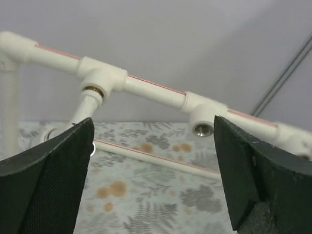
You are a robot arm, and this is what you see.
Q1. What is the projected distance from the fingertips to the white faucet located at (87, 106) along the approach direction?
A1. 7.7 cm in the pointing direction.

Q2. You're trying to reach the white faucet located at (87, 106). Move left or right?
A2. Going by the photo, left.

